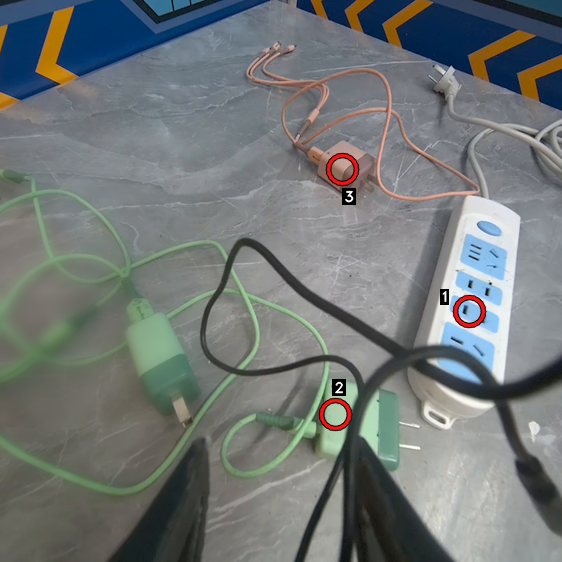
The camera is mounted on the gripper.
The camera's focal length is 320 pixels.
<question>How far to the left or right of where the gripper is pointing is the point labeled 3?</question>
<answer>right: 59 mm</answer>
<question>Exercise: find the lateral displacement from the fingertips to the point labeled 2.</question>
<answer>right: 32 mm</answer>
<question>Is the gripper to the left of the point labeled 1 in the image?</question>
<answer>yes</answer>
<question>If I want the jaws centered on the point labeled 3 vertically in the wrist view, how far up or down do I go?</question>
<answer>up: 35 mm</answer>
